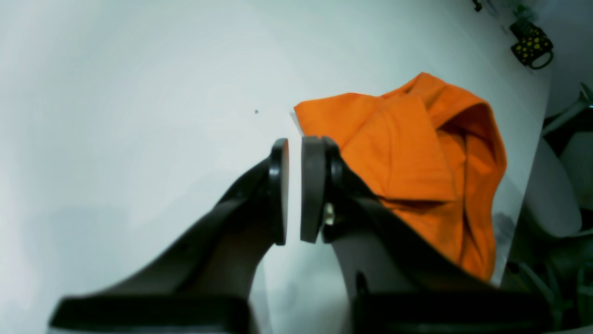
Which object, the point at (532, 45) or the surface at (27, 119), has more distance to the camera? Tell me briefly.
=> The point at (532, 45) is more distant.
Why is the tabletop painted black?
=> The tabletop isn't black; it's a pale, whitish colour.
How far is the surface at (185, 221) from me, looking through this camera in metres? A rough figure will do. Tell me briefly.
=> Depth: 0.17 m.
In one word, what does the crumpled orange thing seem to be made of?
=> Fabric
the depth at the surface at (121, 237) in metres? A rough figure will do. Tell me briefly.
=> Looks like 0.15 m.
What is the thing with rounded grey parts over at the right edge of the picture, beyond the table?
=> a grey chair
